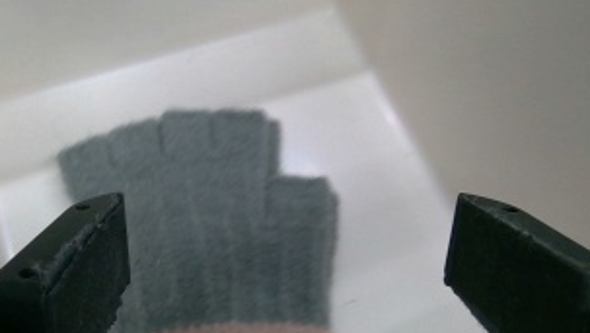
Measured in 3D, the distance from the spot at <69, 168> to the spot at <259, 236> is 9.7 cm.
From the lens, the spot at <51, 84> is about 20.7 cm away.
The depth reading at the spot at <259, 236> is 18.9 cm.
